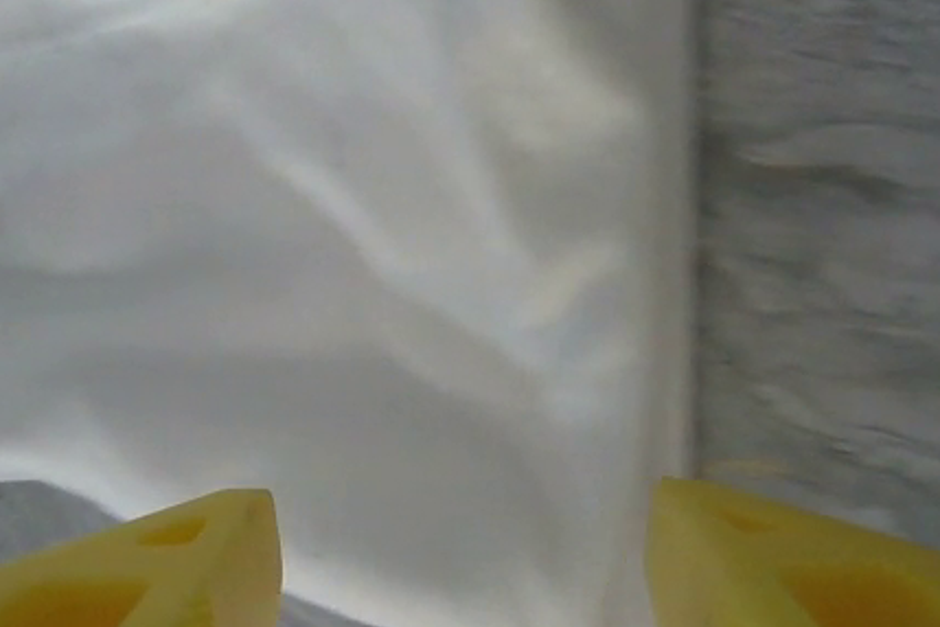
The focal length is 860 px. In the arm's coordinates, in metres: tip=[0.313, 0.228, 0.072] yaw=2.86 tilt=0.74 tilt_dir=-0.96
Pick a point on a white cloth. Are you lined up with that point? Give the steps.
White cloth: at (264, 73)
Where the gripper would land if lowered straight down: (640, 424)
Error right in the image: about -0.070 m
Error up in the image: about 0.060 m
Image right, in the arm's axes = (cos(yaw), sin(yaw)) = (cos(2.86), sin(2.86)) = (-0.961, 0.278)
Image up, in the arm's axes = (-sin(yaw), cos(yaw)) = (-0.278, -0.961)
Move = error right * image right + error up * image up = -0.070 * (-0.961, 0.278) + 0.060 * (-0.278, -0.961) = (0.051, -0.077) m
Target = tip + move = (0.313, 0.228) + (0.051, -0.077) = (0.364, 0.151) m
Distance to move = sqrt(0.051^2 + (-0.077)^2) = 0.092 m
Lined up (within 0.02 m)? 0.092 >= 0.02, so no
